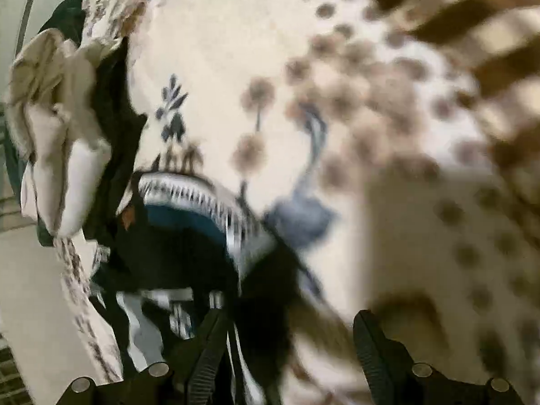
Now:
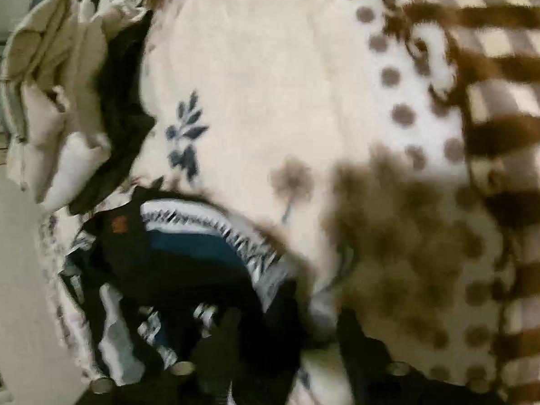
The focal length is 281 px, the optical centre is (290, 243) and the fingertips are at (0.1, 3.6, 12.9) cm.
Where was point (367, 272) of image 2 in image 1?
[336, 133]
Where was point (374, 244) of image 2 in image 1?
[333, 106]
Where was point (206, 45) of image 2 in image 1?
[175, 38]
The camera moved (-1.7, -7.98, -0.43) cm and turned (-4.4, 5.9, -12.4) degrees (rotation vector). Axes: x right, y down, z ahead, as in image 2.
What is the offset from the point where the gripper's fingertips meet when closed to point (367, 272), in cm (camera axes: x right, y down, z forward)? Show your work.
Match in image 1: (336, 133)
Lens distortion: small
Without the rotation = (336, 133) rotated by (4.4, -5.9, 12.4) degrees = (333, 119)
Disparity in y = 119 − 272 = -153 px
Pixels from centre = 119 − 243 = -124 px
Depth = (focal length × move down − pixels from centre × move ahead) / disparity = (281 × (-7.98) − (-124) × (-0.43)) / (-153) = (-2242.38 − 53.32) / (-153) = -2295.7 / (-153) = 15.0 cm
Right of the camera = (x − centre x) × depth / focal length = (367 − 290) × 15.0 / 281 = 4.1 cm
Down from the camera = (y − centre y) × depth / focal length = (272 − 243) × 15.0 / 281 = 1.5 cm
Offset = (right, down, depth) − fingertips = (4.1, 1.5, 15.0) − (0.1, 3.6, 12.9) = (4.0, -2.1, 2.1) cm
If I closed now, would that point be between the fingertips? no
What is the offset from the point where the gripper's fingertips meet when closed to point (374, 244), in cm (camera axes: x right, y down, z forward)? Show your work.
Match in image 1: (333, 106)
Lens distortion: noticeable, but triangulation still works here
Without the rotation = (333, 106) rotated by (4.4, -5.9, 12.4) degrees = (336, 91)
Disparity in y = 91 − 244 = -153 px
Pixels from centre = 91 − 243 = -152 px
Depth = (focal length × move down − pixels from centre × move ahead) / disparity = (281 × (-7.98) − (-152) × (-0.43)) / (-153) = (-2242.38 − 65.36) / (-153) = -2307.74 / (-153) = 15.1 cm
Right of the camera ≈ 4.7 cm
Down from the camera ≈ 0.1 cm
Offset = (right, down, depth) − fingertips = (4.7, 0.1, 15.1) − (0.1, 3.6, 12.9) = (4.6, -3.5, 2.2) cm
If I closed now, would that point be between the fingertips? no
